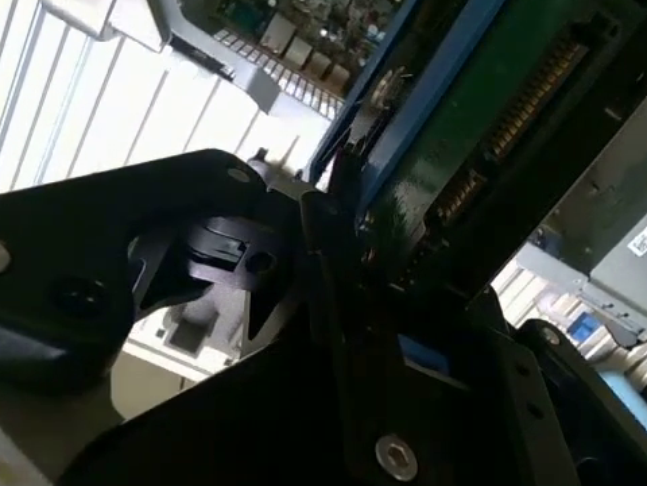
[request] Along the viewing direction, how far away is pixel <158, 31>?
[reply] Roughly 27 cm.
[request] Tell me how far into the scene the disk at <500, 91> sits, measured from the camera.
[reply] Roughly 10 cm.
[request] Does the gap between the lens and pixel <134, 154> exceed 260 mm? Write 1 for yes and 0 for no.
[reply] 1
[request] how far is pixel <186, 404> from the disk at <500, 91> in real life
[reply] Roughly 8 cm.
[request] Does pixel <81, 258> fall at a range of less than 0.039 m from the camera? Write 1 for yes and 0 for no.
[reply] 0
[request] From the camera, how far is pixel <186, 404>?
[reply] Roughly 7 cm.
